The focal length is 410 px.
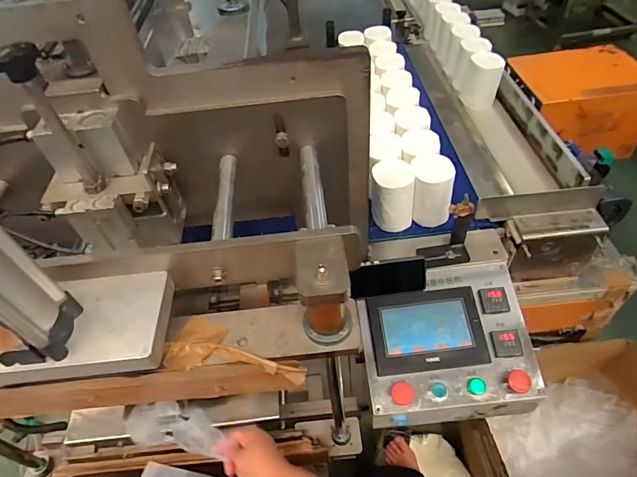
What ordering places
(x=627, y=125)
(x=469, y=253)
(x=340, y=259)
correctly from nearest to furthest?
(x=340, y=259) → (x=469, y=253) → (x=627, y=125)

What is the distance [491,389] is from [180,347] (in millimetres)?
557

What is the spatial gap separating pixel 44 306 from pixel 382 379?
1.811 feet

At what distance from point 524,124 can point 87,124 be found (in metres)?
0.983

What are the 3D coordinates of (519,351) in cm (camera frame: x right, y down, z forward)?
(36.1, 20.3, 74.2)

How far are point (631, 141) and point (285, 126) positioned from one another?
3.471 feet

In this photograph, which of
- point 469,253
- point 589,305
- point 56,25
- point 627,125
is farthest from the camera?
point 627,125

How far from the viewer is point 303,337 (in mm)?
449

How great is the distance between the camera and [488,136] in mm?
1091

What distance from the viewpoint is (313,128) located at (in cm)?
57.1

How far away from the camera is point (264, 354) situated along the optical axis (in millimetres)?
443

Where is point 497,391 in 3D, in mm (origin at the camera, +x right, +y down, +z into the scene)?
(317, 272, 731)

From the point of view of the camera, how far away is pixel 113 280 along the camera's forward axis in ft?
1.480

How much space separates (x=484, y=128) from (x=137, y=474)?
108.3 centimetres

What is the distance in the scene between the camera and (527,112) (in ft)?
3.441

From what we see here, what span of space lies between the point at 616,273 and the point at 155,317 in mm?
978

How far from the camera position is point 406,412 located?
0.721 meters

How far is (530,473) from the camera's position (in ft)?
3.901

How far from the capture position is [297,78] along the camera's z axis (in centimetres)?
52.1

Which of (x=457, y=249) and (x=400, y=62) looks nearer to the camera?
(x=457, y=249)

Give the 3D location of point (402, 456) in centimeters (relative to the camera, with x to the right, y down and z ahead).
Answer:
(23.5, 60.8, 114.6)

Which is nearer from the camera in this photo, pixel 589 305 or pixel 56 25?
pixel 56 25

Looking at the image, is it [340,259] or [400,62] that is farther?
[400,62]
